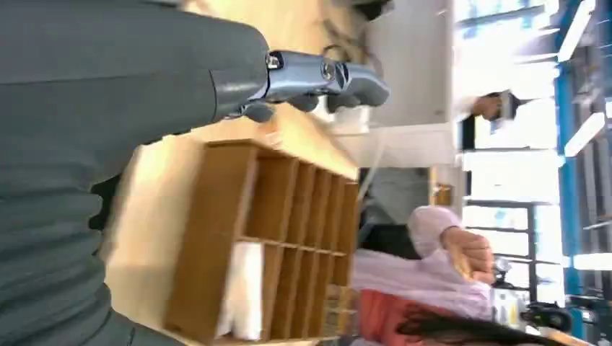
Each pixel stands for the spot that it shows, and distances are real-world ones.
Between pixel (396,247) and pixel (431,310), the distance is 28.9 cm.
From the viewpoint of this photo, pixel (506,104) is 214.6 cm away.
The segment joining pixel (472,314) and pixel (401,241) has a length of 34.4 cm.
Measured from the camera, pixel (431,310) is 84.1 cm away.
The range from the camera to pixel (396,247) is 110.7 cm.
